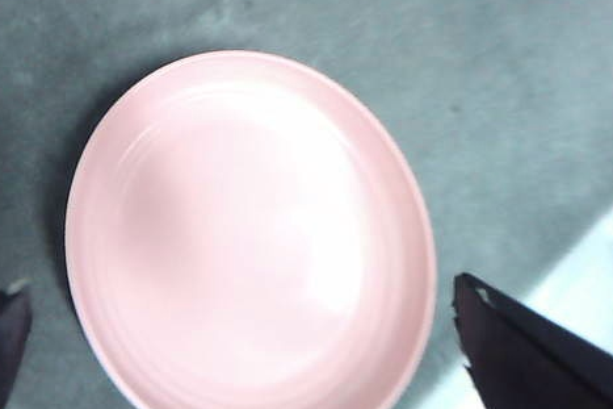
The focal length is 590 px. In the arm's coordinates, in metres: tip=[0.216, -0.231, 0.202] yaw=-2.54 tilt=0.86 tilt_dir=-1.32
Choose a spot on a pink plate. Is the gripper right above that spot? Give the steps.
Pink plate: pixel (250, 236)
Where the gripper would land: (111, 367)
Error right in the picture ≈ 0.072 m
Error up in the picture ≈ 0.069 m
Picture right, in the arm's axes = (cos(yaw), sin(yaw)) = (cos(-2.54), sin(-2.54)) = (-0.824, -0.566)
Picture up, in the arm's axes = (-sin(yaw), cos(yaw)) = (0.566, -0.824)
Move = error right · picture right + error up · picture up = 0.072 · (-0.824, -0.566) + 0.069 · (0.566, -0.824) = (-0.020, -0.098) m
Goal = tip + move = (0.216, -0.231) + (-0.020, -0.098) = (0.196, -0.329) m
Length of the move = √((-0.020)² + (-0.098)²) = 0.100 m
Lined up (within 0.02 m)? 0.100 ≥ 0.02, so no
